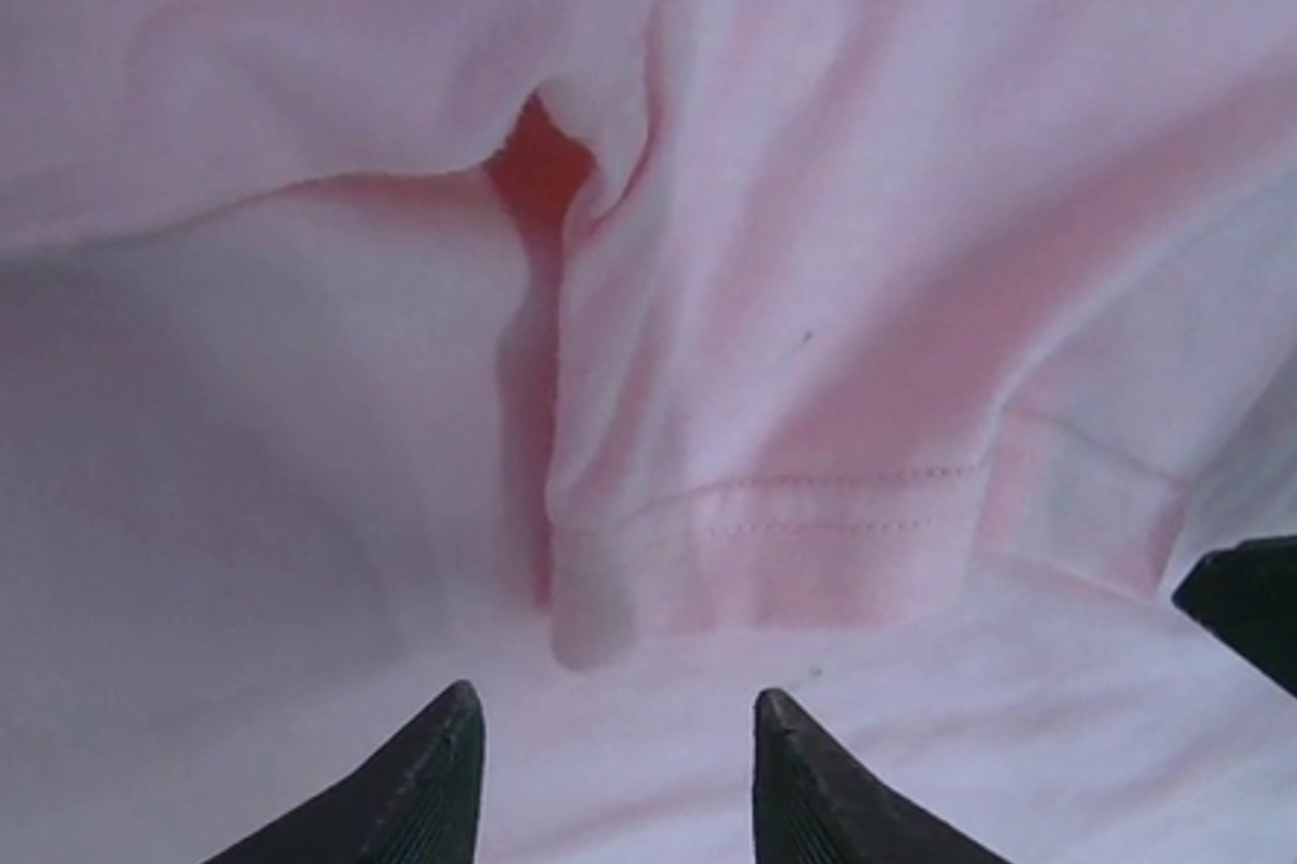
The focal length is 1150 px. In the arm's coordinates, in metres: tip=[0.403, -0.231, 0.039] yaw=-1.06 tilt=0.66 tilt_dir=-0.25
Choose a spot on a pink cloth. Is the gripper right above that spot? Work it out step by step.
Pink cloth: pixel (182, 379)
Where the gripper would land: (535, 649)
Gap right in the image ~ -0.044 m
Gap up in the image ~ 0.046 m
Image right, in the arm's axes = (cos(yaw), sin(yaw)) = (cos(-1.06), sin(-1.06)) = (0.489, -0.872)
Image up, in the arm's axes = (-sin(yaw), cos(yaw)) = (0.872, 0.489)
Move = gap right * image right + gap up * image up = -0.044 * (0.489, -0.872) + 0.046 * (0.872, 0.489) = (0.019, 0.061) m
Goal = tip + move = (0.403, -0.231) + (0.019, 0.061) = (0.422, -0.170) m
Distance to move = sqrt(0.019**2 + 0.061**2) = 0.064 m
Lined up (within 0.02 m)? 0.064 >= 0.02, so no
